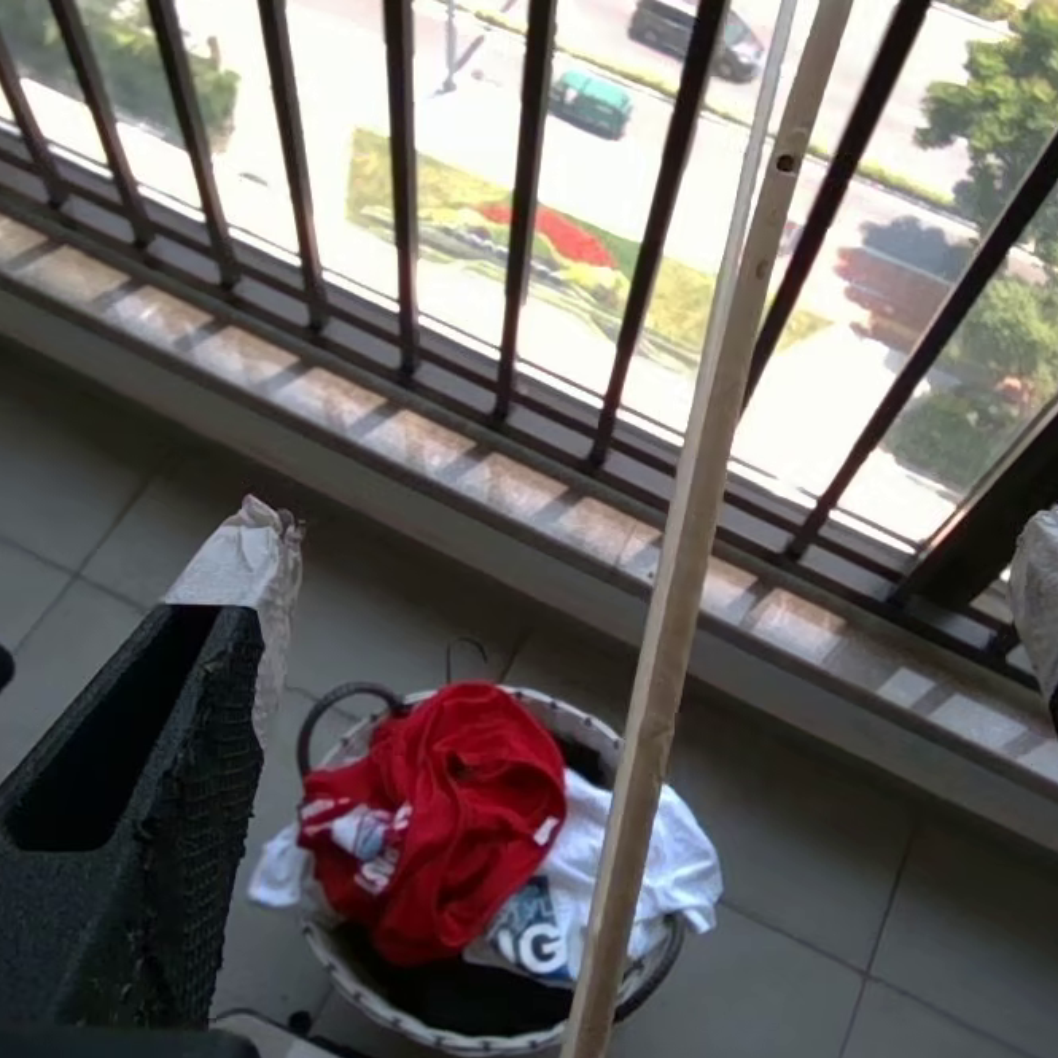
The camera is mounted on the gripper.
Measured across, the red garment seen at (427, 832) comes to 0.26m.
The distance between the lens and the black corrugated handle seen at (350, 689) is 1.01m.
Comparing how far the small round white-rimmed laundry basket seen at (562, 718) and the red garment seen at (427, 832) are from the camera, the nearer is the red garment.
